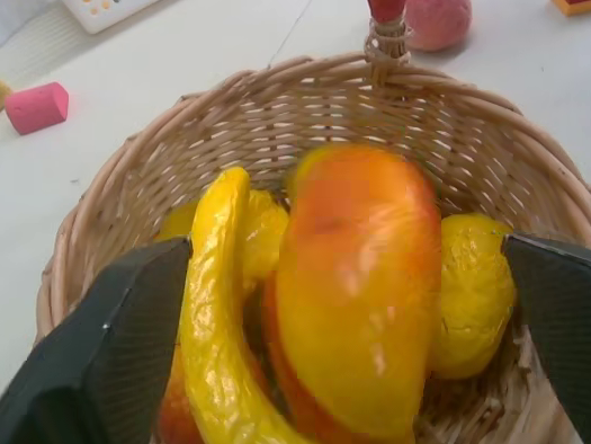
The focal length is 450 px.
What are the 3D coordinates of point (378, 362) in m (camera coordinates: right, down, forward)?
(0.024, 0.041, 0.129)

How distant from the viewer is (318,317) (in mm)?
139

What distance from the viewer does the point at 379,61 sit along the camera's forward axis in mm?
200

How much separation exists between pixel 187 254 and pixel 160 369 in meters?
0.028

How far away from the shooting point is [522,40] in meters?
0.354

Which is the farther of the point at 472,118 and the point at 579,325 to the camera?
the point at 472,118

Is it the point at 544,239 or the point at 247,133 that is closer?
the point at 544,239

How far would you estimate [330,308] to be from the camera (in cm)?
13.6

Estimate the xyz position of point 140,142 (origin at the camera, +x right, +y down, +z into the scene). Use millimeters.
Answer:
(-71, -36, 203)

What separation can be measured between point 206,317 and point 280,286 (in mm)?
29

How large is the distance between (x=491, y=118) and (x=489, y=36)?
224 millimetres

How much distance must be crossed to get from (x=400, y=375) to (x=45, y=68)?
1.772 ft

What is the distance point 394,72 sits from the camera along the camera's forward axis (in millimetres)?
203

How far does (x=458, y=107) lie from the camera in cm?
19.8

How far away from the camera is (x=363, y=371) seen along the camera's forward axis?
13.0 cm

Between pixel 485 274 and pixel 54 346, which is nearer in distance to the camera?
pixel 54 346

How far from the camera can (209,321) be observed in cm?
15.7

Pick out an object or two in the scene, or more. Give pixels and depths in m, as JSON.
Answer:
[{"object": "mango", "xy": [359, 285], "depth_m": 0.135}, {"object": "banana", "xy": [232, 374], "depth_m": 0.145}]
